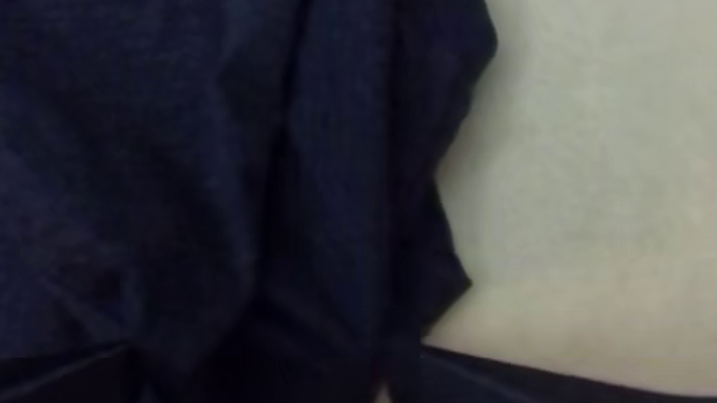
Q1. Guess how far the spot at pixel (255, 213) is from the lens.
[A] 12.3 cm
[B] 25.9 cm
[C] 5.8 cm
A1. A

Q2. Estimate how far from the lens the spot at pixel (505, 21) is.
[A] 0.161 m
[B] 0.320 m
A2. A

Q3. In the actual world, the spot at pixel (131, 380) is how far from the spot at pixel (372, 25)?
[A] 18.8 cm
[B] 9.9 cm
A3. B

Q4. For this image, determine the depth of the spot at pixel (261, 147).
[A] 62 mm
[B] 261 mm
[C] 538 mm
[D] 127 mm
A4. D

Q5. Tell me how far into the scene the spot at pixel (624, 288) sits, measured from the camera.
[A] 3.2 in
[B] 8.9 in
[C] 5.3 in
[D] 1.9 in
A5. C

